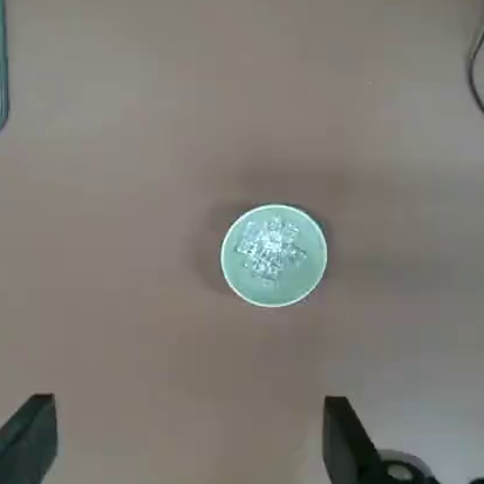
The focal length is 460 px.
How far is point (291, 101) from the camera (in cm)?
52.6
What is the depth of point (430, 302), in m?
0.59
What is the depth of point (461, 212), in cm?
55.9
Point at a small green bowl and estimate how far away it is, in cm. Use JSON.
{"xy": [299, 281], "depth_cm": 53.1}
